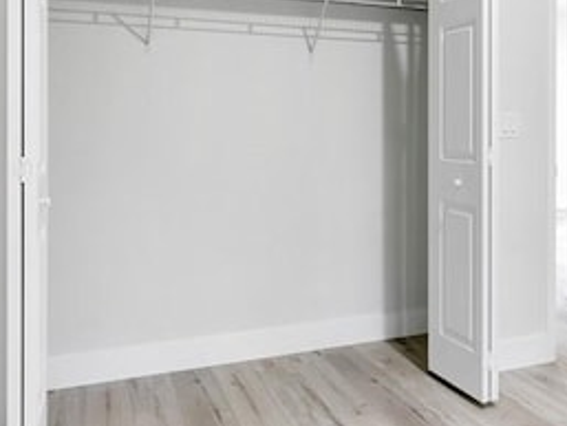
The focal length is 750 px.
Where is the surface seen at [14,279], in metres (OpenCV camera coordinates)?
(-0.78, 0.19, 2.49)

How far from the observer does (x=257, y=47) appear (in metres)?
3.83

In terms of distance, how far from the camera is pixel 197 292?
3828 mm

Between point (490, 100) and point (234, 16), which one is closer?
point (490, 100)

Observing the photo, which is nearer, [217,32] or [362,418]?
[362,418]

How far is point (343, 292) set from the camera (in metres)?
4.06

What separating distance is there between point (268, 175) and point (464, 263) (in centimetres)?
118

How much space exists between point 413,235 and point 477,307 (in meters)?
1.12

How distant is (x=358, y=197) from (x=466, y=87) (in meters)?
1.12

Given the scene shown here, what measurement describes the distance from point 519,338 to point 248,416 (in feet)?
4.46

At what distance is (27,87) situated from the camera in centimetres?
245

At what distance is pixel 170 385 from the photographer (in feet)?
11.8

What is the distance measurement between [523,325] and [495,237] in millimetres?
787

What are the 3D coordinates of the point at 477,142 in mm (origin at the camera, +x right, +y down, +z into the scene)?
(811, -294, 3022)

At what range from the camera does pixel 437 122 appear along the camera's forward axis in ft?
11.2

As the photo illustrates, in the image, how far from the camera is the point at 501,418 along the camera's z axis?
2.94 m

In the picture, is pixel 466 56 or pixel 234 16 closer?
pixel 466 56

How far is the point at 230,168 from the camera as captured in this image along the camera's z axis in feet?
12.6

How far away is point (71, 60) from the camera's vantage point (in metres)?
3.62

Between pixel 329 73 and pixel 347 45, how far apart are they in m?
0.19

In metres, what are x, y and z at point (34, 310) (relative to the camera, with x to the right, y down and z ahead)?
(-0.74, 0.29, 2.53)
